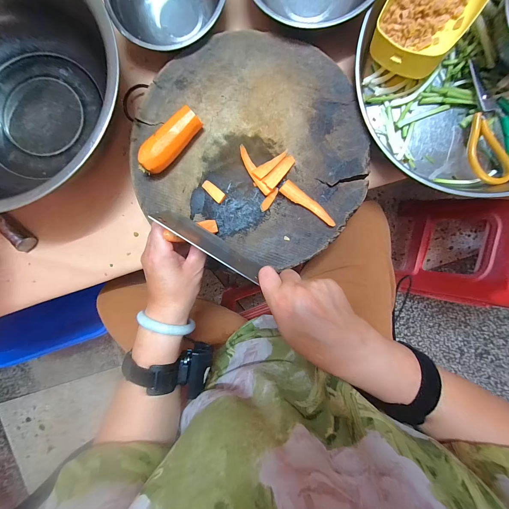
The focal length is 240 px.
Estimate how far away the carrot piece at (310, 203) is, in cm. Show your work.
Opposite edges: (282, 184), (334, 226)
True size ≈ 10.1 cm
Apparent size = √((334 - 282)² + (226 - 184)²) = 67 px
Depth = focal length × true size / apparent size = 240 × 10.1 / 67 = 36.2 cm
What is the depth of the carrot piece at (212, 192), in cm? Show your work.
Opposite edges: (203, 182), (223, 201)
True size ≈ 4.3 cm
Apparent size = √((223 - 203)² + (201 - 182)²) = 28 px
Depth = focal length × true size / apparent size = 240 × 4.3 / 28 = 36.9 cm
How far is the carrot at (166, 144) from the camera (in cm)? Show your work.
Opposite edges: (195, 114), (142, 168)
True size ≈ 11.2 cm
Apparent size = √((195 - 142)² + (168 - 114)²) = 76 px
Depth = focal length × true size / apparent size = 240 × 11.2 / 76 = 35.4 cm
